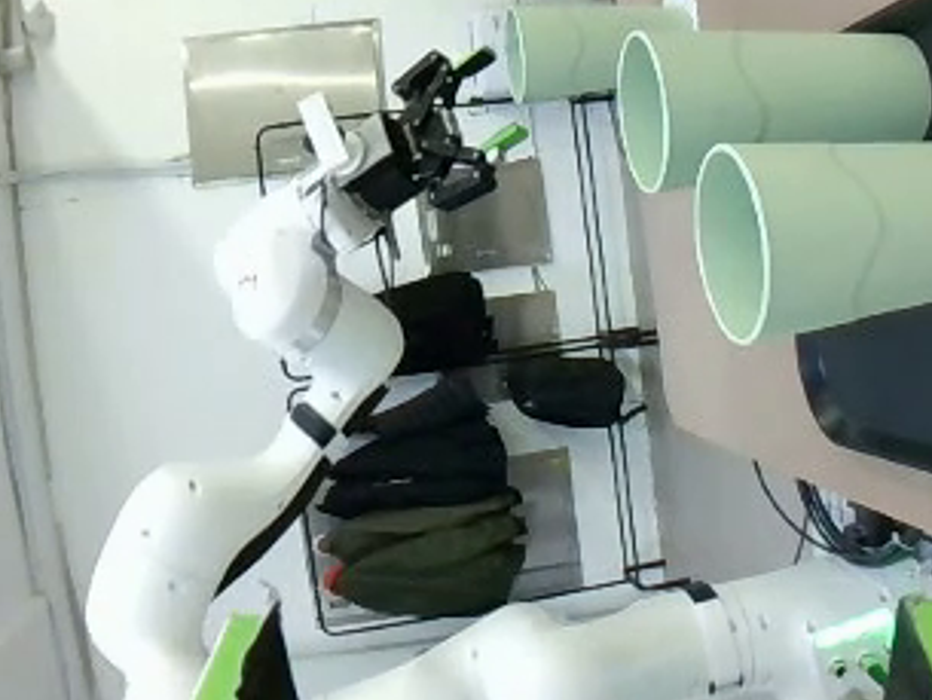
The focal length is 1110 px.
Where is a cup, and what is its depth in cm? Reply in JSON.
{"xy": [823, 236], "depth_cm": 43.4}
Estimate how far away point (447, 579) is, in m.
4.042
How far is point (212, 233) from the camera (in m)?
4.079
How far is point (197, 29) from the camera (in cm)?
401.5
